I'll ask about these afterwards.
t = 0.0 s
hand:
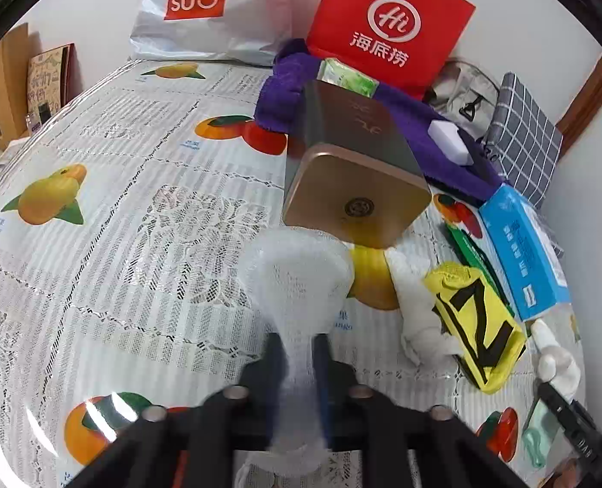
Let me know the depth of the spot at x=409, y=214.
6.2 inches
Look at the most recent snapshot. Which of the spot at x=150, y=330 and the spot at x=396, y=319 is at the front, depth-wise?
The spot at x=150, y=330
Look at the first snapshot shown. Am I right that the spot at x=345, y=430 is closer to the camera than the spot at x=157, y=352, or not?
Yes
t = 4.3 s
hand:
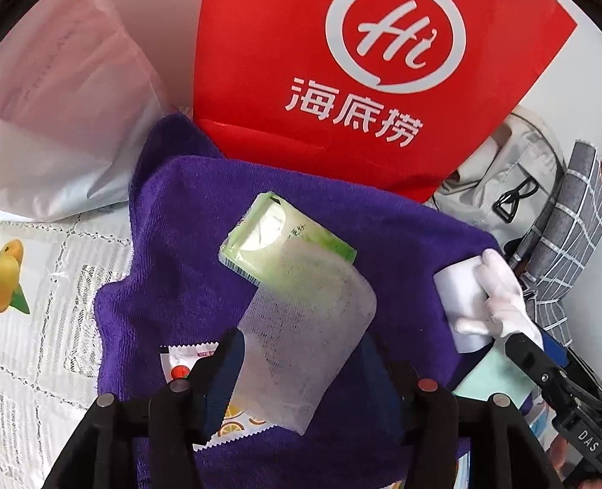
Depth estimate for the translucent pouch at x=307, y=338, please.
5.9 inches
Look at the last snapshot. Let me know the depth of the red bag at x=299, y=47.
4.8 inches
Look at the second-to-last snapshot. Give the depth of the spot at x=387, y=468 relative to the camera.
1.6 inches
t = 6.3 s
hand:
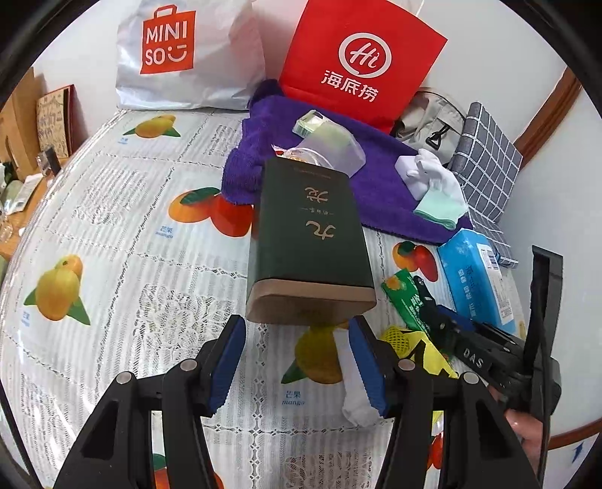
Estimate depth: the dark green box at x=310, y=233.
5.8 inches
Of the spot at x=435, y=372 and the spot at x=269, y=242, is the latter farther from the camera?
No
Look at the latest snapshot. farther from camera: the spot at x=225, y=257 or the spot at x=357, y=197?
The spot at x=357, y=197
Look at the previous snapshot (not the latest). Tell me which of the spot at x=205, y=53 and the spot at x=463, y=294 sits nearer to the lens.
The spot at x=205, y=53
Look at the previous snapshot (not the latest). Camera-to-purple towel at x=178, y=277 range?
5.7 inches
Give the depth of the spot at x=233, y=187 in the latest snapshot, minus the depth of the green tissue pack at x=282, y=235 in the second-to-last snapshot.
1.6 inches
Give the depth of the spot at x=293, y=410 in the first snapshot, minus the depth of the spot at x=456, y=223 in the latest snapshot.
-6.8 inches
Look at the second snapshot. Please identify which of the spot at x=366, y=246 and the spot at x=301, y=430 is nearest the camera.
The spot at x=301, y=430
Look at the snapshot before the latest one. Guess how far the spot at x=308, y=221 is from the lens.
6.8 inches
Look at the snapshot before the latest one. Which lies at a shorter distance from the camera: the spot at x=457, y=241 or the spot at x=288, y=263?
The spot at x=288, y=263
